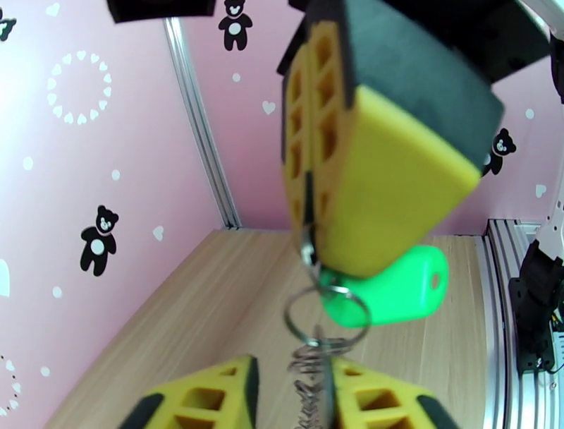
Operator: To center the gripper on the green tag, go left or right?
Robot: right
